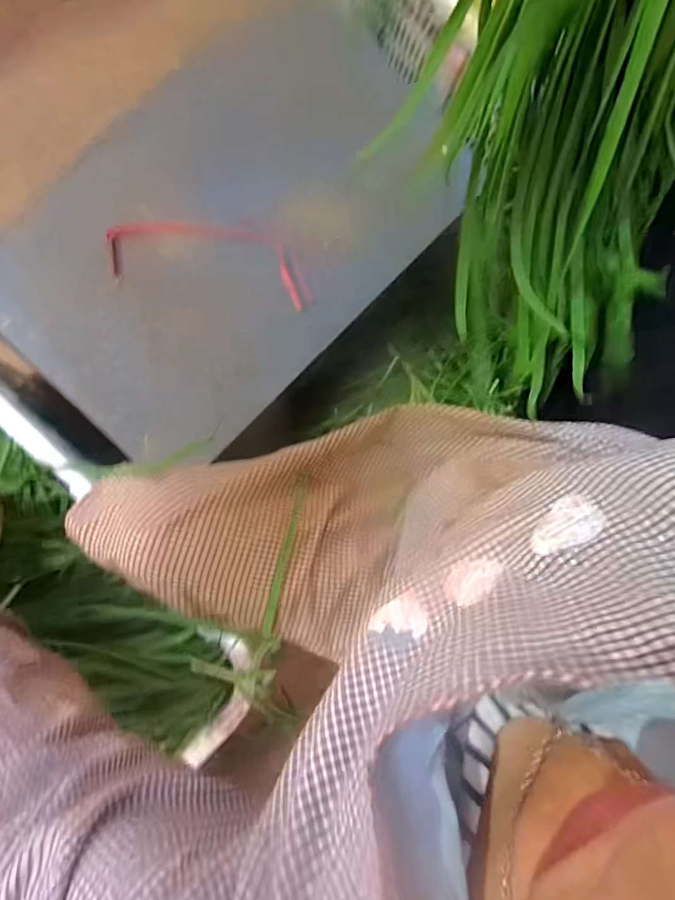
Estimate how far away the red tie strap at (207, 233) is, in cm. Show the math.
Opposite edges: (105, 240), (301, 275)
Actual span ≈ 24.9 cm
Apparent span = √((301 − 105)² + (275 − 240)²) = 199 px
Focal length ≈ 490 px
Distance = focal length × actual span ÷ apparent span = 490 × 24.9 ÷ 199 = 61.3 cm
